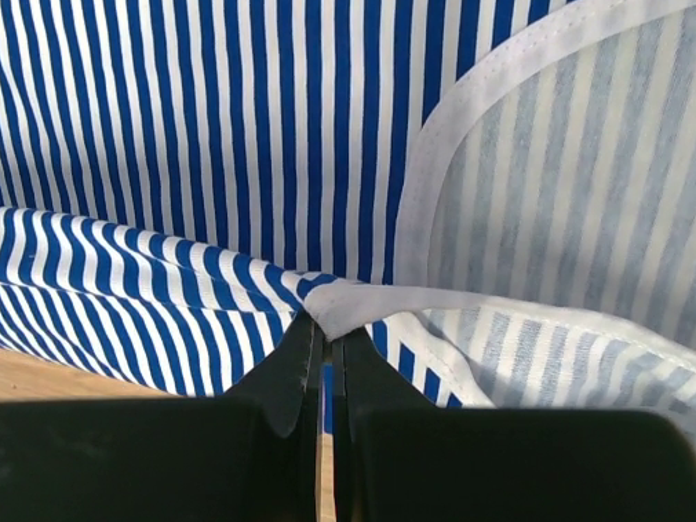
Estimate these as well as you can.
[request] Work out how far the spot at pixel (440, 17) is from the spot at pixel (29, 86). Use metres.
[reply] roughly 0.163 m
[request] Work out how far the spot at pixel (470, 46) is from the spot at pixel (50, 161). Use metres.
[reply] roughly 0.175 m
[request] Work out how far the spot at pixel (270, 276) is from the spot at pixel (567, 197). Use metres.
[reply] roughly 0.094 m
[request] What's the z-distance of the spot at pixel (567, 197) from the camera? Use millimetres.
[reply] roughly 165 mm
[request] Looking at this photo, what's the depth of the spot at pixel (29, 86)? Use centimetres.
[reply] roughly 20.9 cm
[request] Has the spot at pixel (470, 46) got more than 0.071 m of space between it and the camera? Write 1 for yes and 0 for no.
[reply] 1
